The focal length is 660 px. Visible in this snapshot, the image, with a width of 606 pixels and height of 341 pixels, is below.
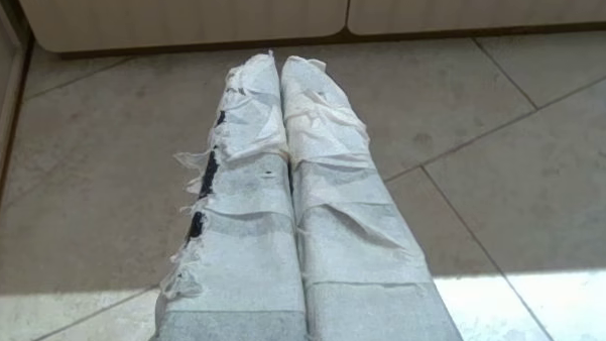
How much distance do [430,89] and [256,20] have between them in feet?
0.84

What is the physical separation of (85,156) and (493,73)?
569 millimetres

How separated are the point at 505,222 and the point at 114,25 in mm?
549

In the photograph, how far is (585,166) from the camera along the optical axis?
0.86 m

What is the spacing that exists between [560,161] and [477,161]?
0.336ft

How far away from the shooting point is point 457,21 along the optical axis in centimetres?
90.0

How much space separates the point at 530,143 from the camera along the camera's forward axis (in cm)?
87.8

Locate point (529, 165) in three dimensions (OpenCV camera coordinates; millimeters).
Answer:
(281, -8, 863)

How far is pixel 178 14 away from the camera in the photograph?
0.82 m

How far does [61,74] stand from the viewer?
2.954 ft

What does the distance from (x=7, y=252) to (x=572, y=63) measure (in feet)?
2.60

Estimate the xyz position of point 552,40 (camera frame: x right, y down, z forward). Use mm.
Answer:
(351, -187, 966)

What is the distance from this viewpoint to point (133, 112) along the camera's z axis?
0.87 metres

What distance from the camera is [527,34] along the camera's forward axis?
967 mm

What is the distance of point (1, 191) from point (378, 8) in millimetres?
543

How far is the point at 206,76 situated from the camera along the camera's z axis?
0.91 meters

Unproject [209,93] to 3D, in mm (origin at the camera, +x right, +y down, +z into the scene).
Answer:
(-132, -108, 902)

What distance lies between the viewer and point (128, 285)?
0.76 m
